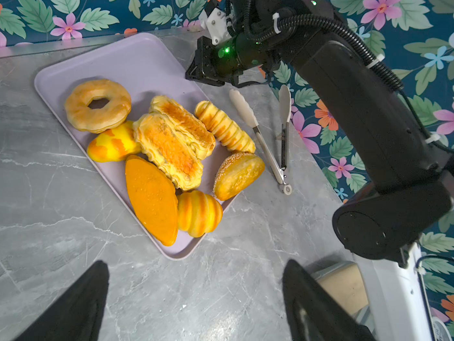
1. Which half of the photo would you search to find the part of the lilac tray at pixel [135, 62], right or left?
left
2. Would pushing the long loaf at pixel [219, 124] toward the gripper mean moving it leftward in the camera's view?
yes
